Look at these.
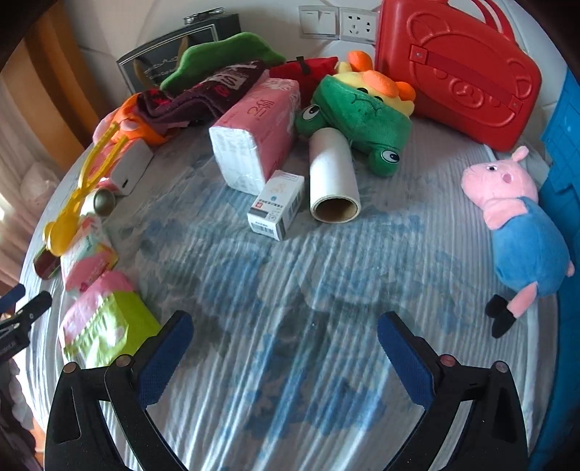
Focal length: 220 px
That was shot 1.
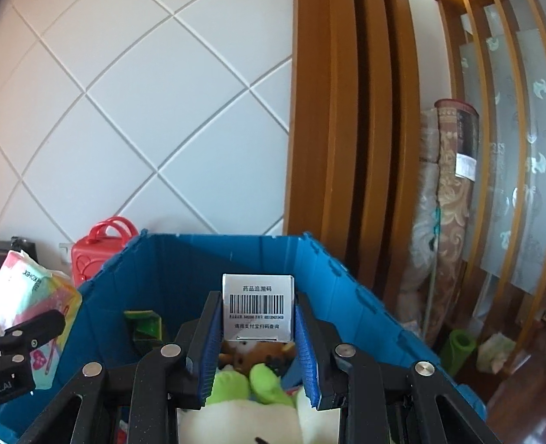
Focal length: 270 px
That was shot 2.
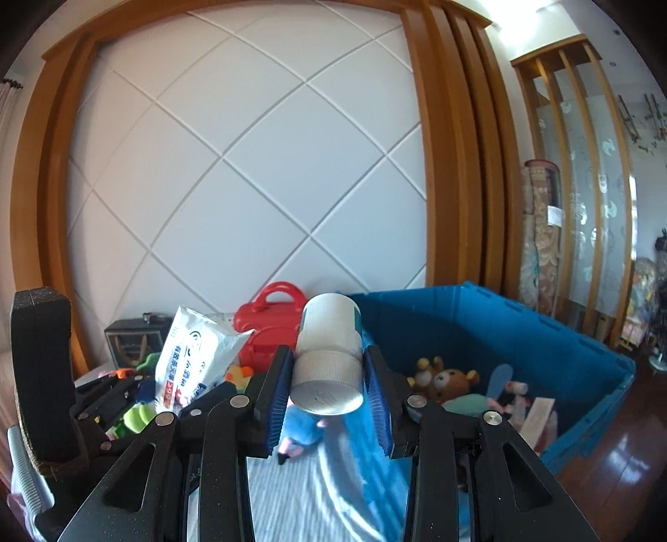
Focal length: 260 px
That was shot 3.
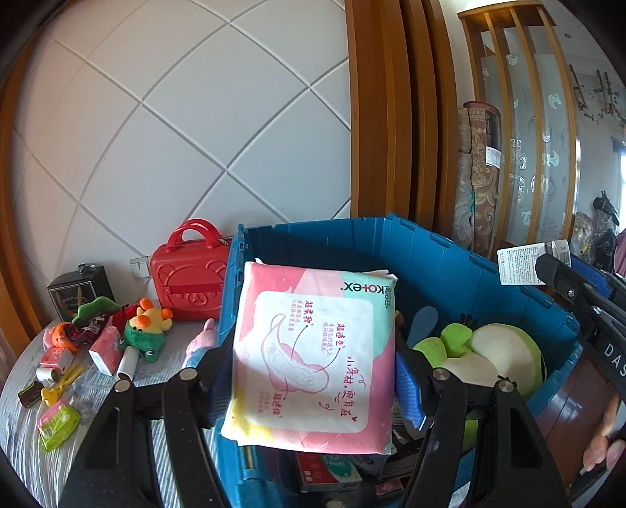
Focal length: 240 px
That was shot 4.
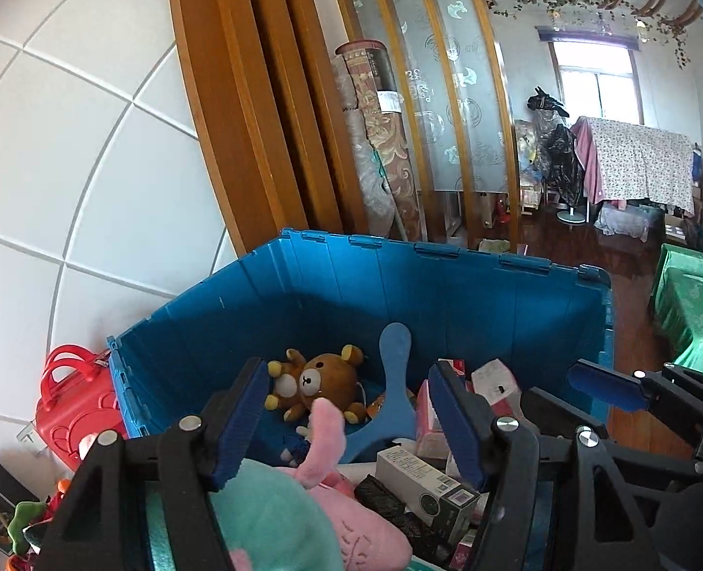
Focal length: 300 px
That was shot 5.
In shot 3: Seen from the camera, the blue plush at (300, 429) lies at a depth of 47.3 cm.
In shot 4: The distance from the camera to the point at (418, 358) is 8.3 cm.
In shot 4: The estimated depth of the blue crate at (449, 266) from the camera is 40.7 cm.
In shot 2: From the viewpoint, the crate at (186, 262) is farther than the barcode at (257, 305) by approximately 50.6 cm.
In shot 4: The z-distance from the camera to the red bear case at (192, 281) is 61.5 cm.
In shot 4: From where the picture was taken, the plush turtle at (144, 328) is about 51.2 cm away.
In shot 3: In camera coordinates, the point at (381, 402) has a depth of 8.0 cm.
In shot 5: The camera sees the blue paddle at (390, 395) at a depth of 43.7 cm.
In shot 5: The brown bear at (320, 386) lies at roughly 49.6 cm from the camera.
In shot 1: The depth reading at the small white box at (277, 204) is 19.5 cm.
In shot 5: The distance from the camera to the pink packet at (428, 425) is 32.7 cm.
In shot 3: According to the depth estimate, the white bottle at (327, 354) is 10.4 cm from the camera.
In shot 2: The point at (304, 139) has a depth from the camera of 80.2 cm.
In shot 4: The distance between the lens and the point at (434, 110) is 70.3 cm.
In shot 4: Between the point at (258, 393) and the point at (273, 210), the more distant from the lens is the point at (273, 210).
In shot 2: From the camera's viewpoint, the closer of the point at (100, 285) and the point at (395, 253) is the point at (100, 285).
